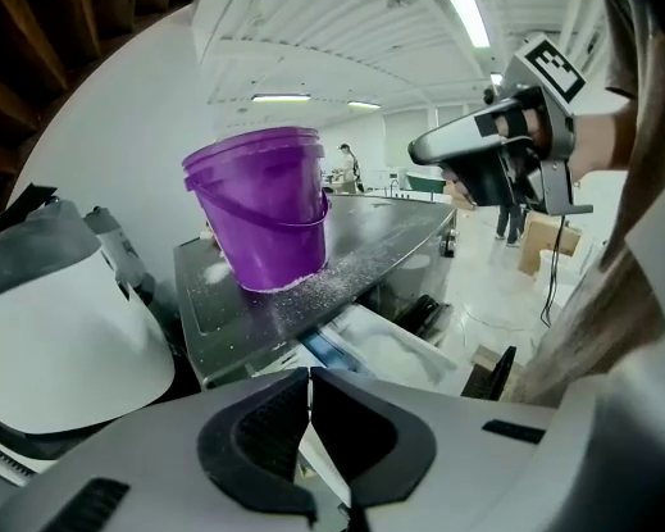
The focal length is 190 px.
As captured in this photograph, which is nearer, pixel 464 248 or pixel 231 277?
pixel 231 277

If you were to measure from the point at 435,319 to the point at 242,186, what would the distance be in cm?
38.9

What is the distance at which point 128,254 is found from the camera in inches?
25.56

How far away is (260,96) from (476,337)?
15.312 feet

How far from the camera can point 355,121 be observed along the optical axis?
5160mm

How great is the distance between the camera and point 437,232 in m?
0.327

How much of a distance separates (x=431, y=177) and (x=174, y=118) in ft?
17.029

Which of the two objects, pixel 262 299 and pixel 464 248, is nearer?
pixel 262 299

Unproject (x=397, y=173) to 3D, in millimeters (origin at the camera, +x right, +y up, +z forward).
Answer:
(1932, 2662, 5305)

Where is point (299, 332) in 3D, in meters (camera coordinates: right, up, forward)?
(-0.029, -0.059, 0.164)

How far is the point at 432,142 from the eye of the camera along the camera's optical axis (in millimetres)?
155

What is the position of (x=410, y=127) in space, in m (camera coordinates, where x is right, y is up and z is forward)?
(2.238, 3.789, 4.637)

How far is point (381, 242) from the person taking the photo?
302mm

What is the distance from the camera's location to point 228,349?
0.147 metres

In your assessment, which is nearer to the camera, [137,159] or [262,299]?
[262,299]

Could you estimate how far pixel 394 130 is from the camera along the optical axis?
16.120ft

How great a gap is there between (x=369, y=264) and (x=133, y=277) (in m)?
1.040

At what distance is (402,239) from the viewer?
304 millimetres

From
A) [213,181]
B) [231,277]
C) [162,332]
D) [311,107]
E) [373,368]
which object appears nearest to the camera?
[213,181]

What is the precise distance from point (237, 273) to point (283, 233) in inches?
3.31

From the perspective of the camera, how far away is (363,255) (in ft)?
0.896

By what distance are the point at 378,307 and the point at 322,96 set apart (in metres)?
5.060

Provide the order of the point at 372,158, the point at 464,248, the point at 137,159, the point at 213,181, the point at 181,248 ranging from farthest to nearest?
the point at 372,158 → the point at 464,248 → the point at 137,159 → the point at 181,248 → the point at 213,181
